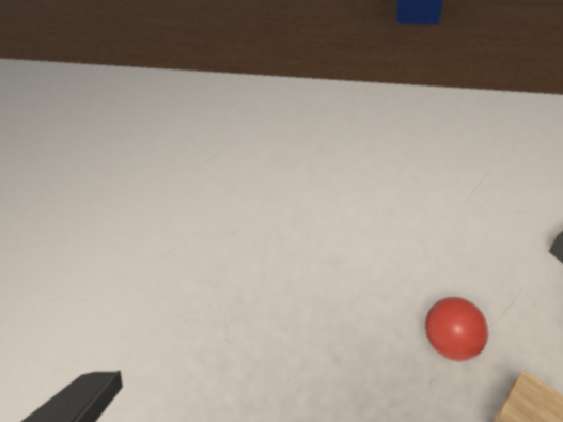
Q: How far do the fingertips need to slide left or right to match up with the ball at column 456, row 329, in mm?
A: right: 71 mm
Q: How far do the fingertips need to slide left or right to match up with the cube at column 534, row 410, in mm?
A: right: 107 mm
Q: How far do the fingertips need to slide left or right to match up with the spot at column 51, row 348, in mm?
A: left: 231 mm
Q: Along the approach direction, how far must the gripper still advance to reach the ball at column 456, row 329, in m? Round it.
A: approximately 0.15 m
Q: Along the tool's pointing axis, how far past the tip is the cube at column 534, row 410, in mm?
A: approximately 115 mm
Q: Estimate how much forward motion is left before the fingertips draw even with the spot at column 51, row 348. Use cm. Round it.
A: approximately 19 cm
